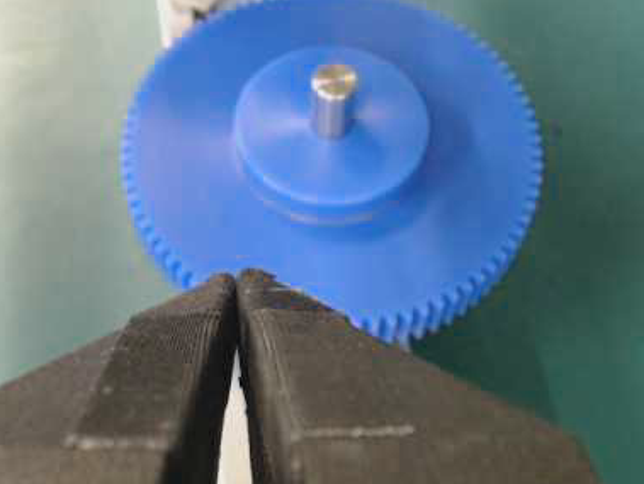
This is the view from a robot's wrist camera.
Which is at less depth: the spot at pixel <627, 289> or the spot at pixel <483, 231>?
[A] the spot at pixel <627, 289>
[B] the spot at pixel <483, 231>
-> [B] the spot at pixel <483, 231>
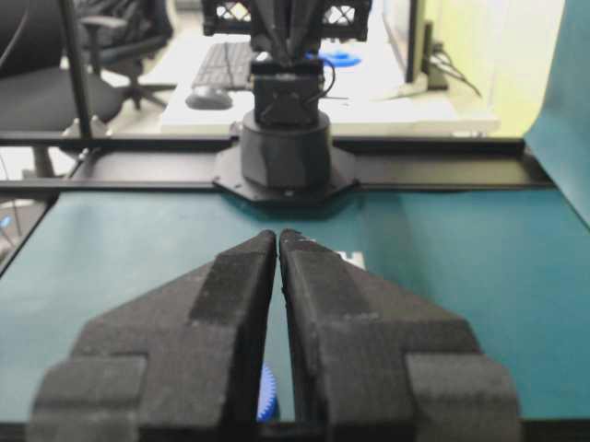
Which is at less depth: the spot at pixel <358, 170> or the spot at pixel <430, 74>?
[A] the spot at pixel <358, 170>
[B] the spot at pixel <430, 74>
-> [A] the spot at pixel <358, 170>
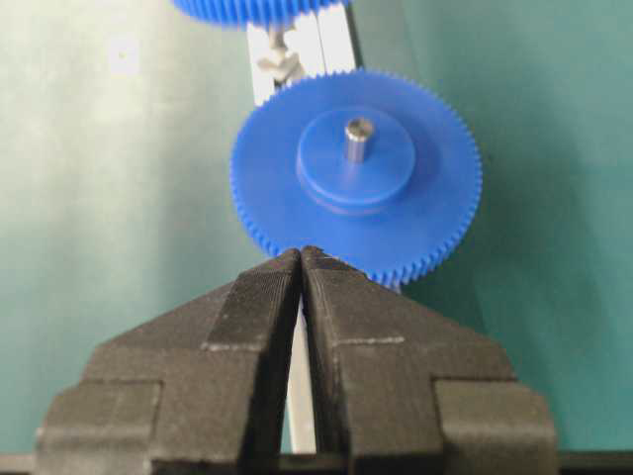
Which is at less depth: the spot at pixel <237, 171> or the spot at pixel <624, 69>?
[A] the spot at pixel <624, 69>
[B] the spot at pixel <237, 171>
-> [B] the spot at pixel <237, 171>
